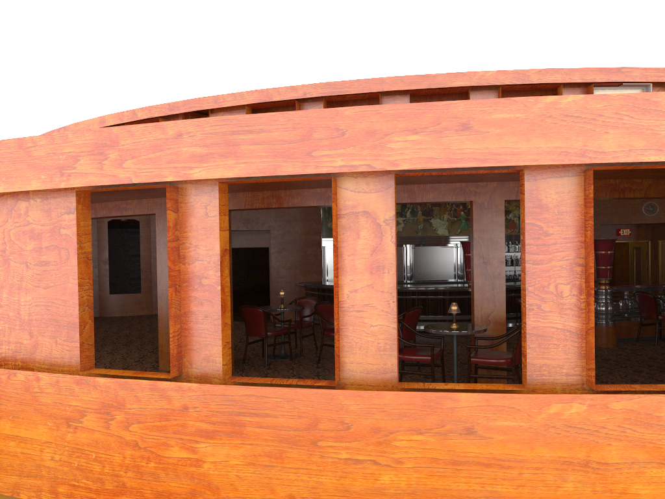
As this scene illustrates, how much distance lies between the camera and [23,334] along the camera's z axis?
197 inches

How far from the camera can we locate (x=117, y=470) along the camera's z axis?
4381 millimetres

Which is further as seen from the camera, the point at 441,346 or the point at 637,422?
the point at 441,346

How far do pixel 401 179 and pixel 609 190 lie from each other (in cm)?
233

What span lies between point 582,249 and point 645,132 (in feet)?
2.68

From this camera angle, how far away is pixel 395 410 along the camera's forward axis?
3.83 meters

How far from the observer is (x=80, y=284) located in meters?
4.56

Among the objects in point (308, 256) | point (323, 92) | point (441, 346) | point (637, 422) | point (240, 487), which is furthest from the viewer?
point (308, 256)

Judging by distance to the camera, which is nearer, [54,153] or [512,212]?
[54,153]

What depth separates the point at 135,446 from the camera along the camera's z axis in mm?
4325

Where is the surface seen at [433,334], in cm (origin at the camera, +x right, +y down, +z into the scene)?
(224, 170, 1276)

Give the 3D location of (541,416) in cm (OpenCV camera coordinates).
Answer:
(134, 102, 369)

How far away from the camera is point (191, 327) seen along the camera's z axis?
4.40 metres

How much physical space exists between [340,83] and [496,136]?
3.36 meters

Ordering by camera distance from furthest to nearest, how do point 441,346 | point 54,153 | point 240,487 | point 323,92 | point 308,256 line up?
point 308,256 → point 323,92 → point 441,346 → point 54,153 → point 240,487

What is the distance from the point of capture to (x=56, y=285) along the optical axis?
15.9 ft

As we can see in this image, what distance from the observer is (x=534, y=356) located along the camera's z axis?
12.8 feet

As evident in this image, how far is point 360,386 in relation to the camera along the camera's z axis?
13.4 feet

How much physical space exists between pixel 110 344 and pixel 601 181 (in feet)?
25.8

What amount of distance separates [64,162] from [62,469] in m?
2.43

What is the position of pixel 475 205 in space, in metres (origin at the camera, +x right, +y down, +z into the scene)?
(1.57, -0.57, 6.33)

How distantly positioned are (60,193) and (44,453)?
6.95 ft

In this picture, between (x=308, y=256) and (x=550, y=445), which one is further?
(x=308, y=256)
